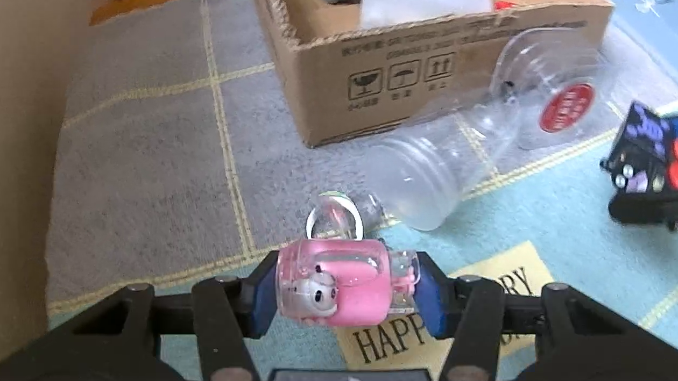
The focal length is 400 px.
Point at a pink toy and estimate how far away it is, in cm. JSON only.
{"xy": [328, 280], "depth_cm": 12.7}
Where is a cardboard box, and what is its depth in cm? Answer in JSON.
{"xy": [349, 81], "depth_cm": 21.0}
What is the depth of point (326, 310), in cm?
12.6
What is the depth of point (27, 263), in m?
0.238
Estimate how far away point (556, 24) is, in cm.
23.3
